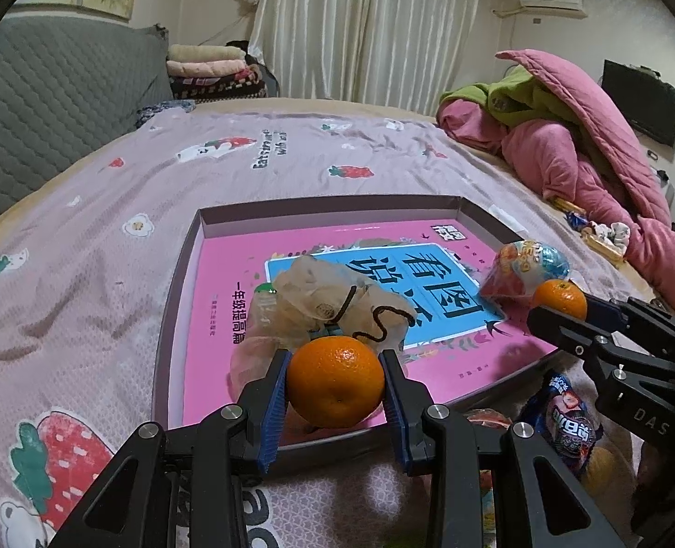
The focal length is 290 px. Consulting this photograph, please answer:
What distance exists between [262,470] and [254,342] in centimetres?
7.5

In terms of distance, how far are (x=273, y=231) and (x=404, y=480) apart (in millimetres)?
233

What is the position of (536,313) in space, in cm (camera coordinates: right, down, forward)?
(11.3, 2.1, 13.3)

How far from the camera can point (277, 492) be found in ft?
0.322

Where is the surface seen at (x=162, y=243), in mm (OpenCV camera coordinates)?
(-169, -31, 238)

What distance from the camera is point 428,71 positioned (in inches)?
89.53

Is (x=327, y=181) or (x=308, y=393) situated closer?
(x=308, y=393)

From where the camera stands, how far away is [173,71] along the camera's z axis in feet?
3.902

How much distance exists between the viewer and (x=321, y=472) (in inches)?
4.28

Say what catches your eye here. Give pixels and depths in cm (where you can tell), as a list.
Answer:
- beige mesh pouch [329, 304]
- pink quilt [589, 151]
- bed sheet [88, 253]
- tray [178, 290]: 16.6 cm
- pink book [232, 262]: 22.7 cm

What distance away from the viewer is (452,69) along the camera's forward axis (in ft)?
7.477

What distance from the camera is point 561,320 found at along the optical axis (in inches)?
4.65

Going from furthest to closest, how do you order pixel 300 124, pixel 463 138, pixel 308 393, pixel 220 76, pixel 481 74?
pixel 481 74
pixel 220 76
pixel 463 138
pixel 300 124
pixel 308 393

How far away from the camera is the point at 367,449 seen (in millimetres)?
110

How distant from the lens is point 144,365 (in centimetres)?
14.2

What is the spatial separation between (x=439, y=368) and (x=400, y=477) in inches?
2.73

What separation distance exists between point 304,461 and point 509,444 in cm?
8.0

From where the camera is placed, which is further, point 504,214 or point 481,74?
point 481,74
